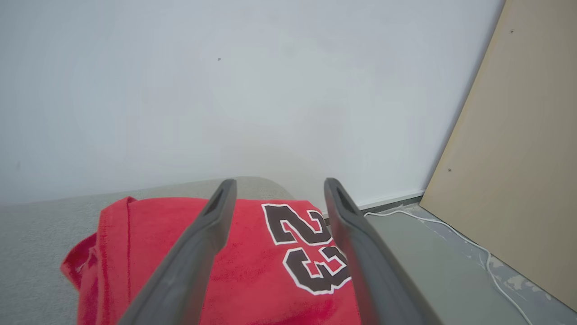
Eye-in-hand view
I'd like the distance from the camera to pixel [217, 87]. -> 44.2 centimeters
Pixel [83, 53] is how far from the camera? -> 34.2 centimeters
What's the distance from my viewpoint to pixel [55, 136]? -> 37.2 centimeters
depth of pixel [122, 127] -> 40.8 centimeters
